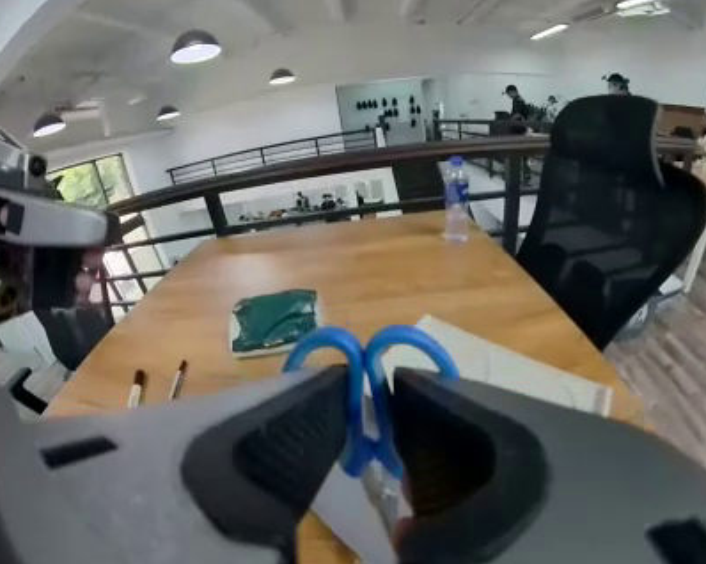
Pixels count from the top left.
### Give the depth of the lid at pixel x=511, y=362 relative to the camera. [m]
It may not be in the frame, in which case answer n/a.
0.29 m

